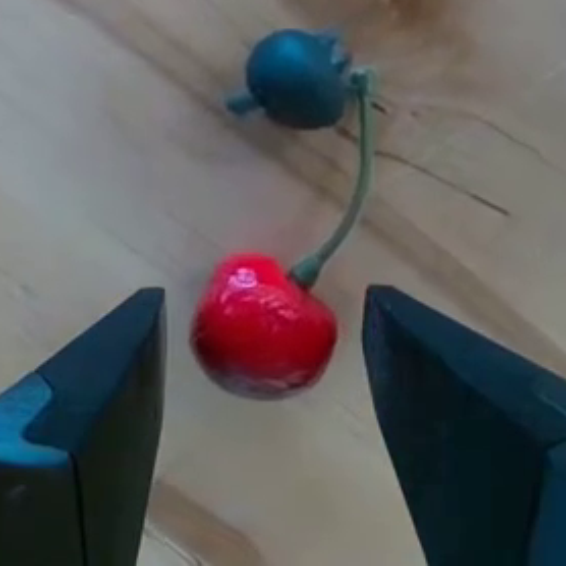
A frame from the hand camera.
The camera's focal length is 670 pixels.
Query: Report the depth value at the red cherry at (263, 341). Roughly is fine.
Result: The red cherry at (263, 341) appears at a camera distance of 99 mm.
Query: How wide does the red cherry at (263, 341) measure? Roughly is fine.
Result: A gripper closing on the red cherry at (263, 341) needs an opening of about 21 mm.
